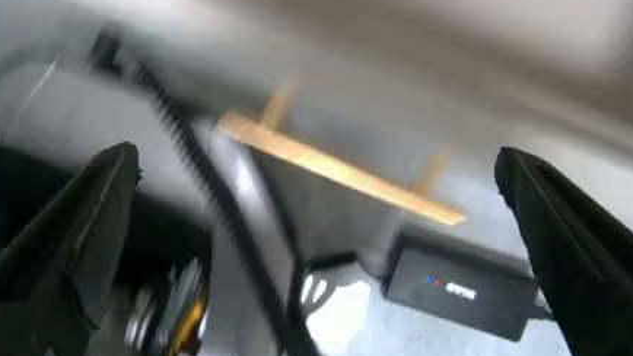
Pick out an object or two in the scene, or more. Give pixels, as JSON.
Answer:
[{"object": "gold bar handle", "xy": [339, 169]}]

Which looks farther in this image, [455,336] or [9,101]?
[455,336]

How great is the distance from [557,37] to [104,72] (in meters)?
0.423

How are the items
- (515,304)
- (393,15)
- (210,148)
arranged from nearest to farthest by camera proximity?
(393,15), (210,148), (515,304)

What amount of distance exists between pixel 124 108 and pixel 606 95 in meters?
0.427

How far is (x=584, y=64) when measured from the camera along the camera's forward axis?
34.5 centimetres

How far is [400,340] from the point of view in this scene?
2.225 feet

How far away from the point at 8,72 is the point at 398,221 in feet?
1.626

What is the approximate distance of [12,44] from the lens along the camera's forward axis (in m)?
0.712

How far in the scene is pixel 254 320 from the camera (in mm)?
472

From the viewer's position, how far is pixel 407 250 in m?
0.644

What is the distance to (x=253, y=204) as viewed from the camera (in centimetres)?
46.2

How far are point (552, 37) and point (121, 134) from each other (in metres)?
0.404

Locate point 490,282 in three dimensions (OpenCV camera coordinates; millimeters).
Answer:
(228, 137, 645)

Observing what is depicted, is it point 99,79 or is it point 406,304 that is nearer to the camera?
point 99,79

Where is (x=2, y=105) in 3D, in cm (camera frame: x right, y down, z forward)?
(-34.0, -7.8, 49.0)

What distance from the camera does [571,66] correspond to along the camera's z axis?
0.346 metres

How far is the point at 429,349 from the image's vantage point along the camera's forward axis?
0.677 meters
